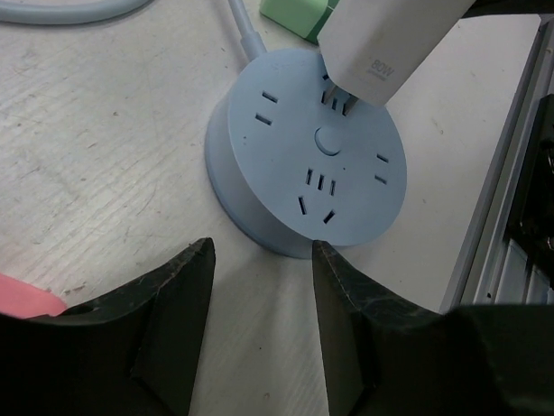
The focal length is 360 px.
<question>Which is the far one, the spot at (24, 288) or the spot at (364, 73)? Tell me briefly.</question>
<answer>The spot at (364, 73).</answer>
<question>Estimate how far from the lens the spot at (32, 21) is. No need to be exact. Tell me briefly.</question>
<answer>Estimated at 0.15 m.</answer>
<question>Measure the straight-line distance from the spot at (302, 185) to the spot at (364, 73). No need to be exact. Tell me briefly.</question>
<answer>Looks like 0.05 m.</answer>
